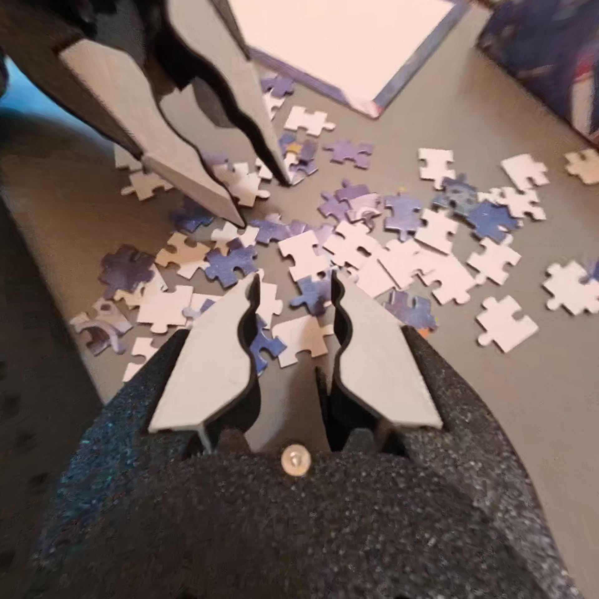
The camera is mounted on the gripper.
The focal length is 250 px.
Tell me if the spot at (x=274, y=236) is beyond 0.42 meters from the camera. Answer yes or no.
No.
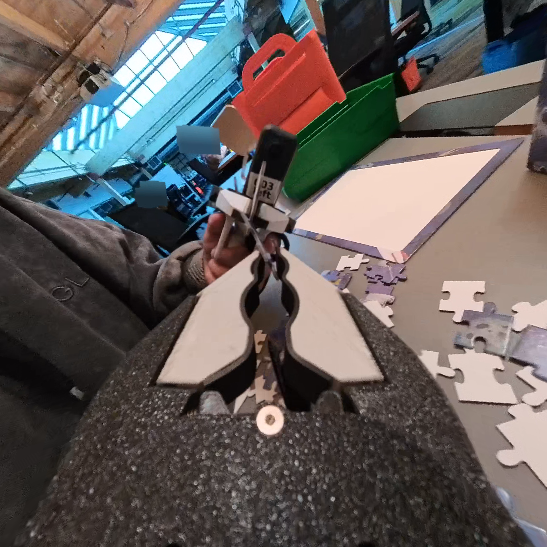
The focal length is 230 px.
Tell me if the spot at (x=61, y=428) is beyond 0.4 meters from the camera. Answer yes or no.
No.
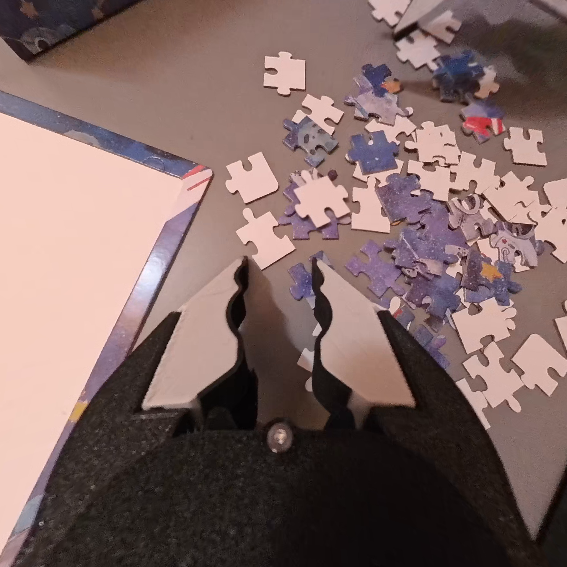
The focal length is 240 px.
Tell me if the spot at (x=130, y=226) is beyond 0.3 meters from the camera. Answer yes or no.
No.
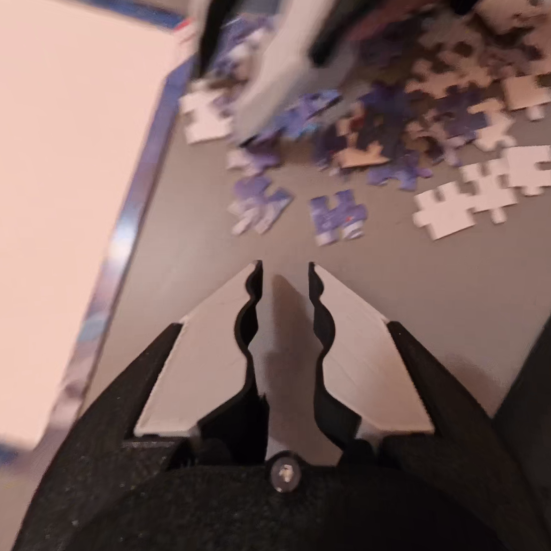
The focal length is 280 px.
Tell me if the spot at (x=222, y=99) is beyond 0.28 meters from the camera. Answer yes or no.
No.
